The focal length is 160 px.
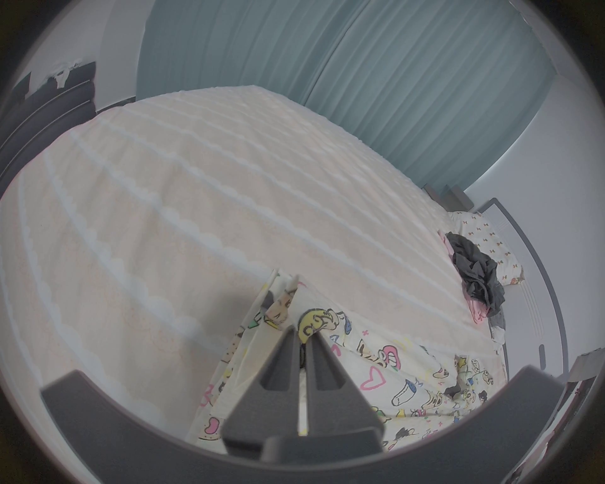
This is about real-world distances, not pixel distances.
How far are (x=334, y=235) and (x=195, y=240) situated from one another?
0.18m

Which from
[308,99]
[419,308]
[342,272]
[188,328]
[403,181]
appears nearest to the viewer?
[188,328]

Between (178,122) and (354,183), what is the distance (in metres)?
0.44

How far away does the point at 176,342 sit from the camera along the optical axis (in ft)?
0.31

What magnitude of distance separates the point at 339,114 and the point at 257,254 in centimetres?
126.7

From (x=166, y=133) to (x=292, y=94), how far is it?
108.4 centimetres

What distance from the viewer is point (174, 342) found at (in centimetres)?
9.2

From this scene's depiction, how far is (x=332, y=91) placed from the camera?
85.8 cm

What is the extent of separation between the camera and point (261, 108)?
0.48 m

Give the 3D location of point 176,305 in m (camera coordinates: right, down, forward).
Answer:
(-0.102, 0.051, 0.108)

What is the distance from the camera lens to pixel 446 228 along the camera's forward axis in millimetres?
728

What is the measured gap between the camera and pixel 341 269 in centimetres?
20.8

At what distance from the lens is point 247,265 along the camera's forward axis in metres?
0.16

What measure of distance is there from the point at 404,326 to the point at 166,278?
0.965 ft

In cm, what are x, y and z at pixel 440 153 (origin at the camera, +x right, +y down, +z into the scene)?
(117.2, -74.3, 101.0)

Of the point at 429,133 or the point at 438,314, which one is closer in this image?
the point at 438,314

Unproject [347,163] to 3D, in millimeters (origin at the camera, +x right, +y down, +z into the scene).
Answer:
(140, -243, 466)

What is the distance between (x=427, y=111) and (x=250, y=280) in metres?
1.53

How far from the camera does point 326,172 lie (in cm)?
36.0

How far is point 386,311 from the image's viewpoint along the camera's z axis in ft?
0.66

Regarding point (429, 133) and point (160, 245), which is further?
point (429, 133)

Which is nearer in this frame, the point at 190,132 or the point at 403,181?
the point at 190,132

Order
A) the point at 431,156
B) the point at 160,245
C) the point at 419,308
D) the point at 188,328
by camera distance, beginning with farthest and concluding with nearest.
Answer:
the point at 431,156, the point at 419,308, the point at 160,245, the point at 188,328
